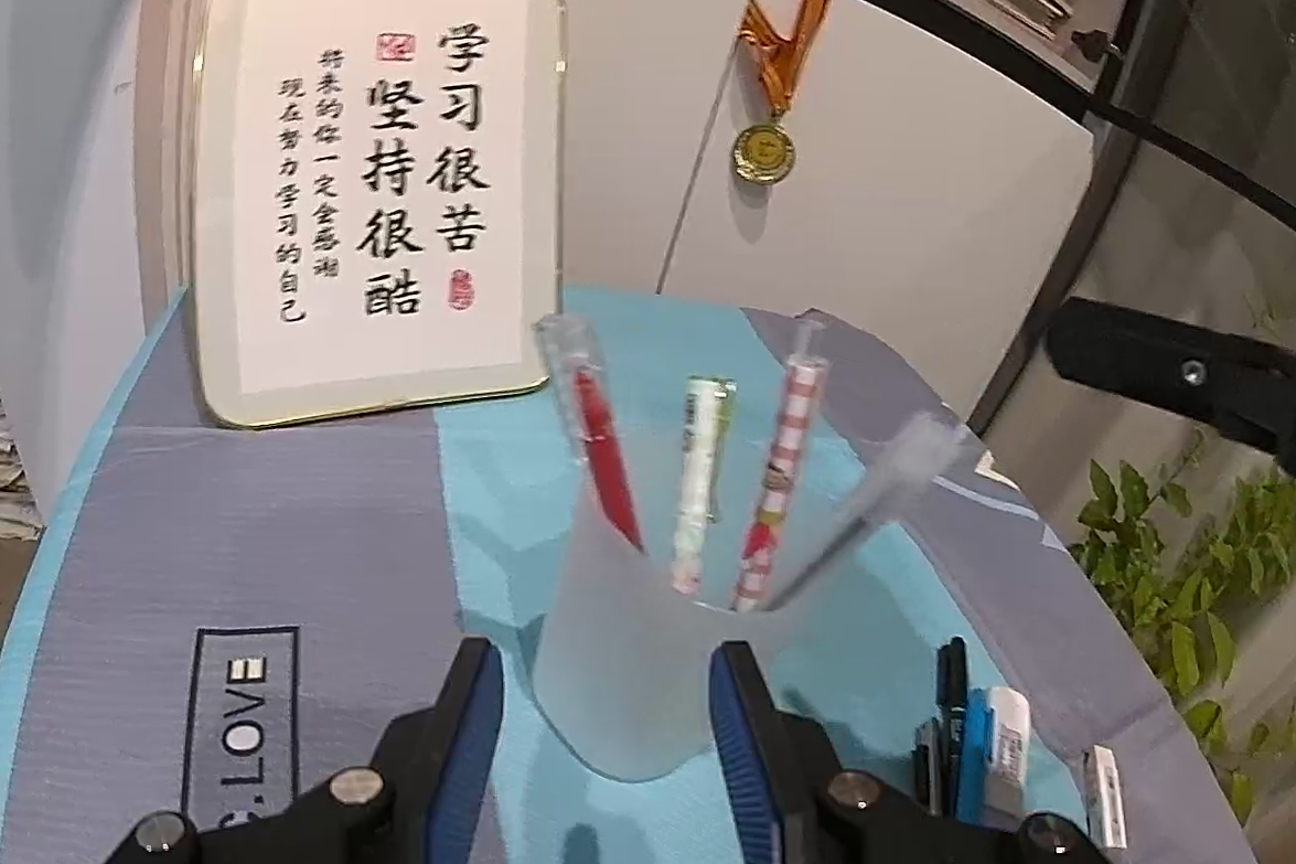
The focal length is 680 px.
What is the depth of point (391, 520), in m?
0.275
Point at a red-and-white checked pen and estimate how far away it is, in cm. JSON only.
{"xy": [804, 373], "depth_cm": 18.2}
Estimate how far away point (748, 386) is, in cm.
44.4
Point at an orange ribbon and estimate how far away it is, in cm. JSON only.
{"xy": [779, 60], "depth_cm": 55.0}
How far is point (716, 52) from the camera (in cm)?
54.5
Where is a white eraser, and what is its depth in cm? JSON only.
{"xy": [1006, 761], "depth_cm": 23.1}
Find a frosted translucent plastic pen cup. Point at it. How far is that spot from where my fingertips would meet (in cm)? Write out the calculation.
Where the fingertips would meet: at (613, 665), depth: about 13.1 cm
Frosted translucent plastic pen cup: at (620, 676), depth: about 18.5 cm
Ahead = object depth - fingertip depth = 18.5 - 13.1 = 5.4 cm
Right of the fingertips: about 0.2 cm
Down from the fingertips: about 1.8 cm
Straight-line distance = sqrt(ahead^2 + right^2 + down^2) = sqrt(5.4^2 + 0.2^2 + 1.8^2) = 5.7 cm
